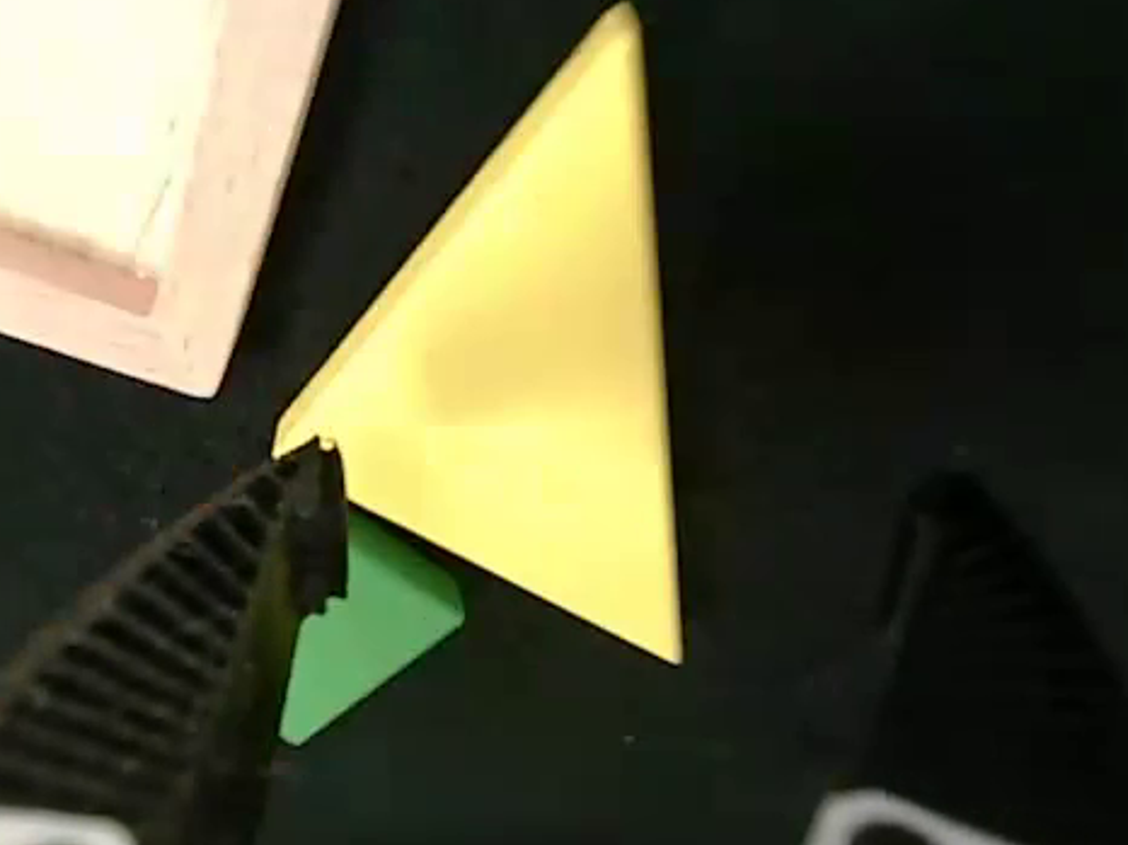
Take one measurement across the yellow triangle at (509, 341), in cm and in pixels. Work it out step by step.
Physical span ≈ 4.2 cm
Edge pixels: (334, 352), (663, 333)
Span in pixels = √((663 - 334)² + (352 - 333)²) = 330 px
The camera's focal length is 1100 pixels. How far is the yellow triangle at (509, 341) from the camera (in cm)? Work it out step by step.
Distance from the camera = focal length · physical span / span in pixels = 1100 · 4.2 / 330 = 14.0 cm
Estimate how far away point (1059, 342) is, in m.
0.136
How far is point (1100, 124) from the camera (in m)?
0.120
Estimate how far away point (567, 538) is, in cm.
15.3
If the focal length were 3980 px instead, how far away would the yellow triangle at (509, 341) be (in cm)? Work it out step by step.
Distance from the camera = focal length · physical span / span in pixels = 3980 · 4.2 / 330 = 50.7 cm
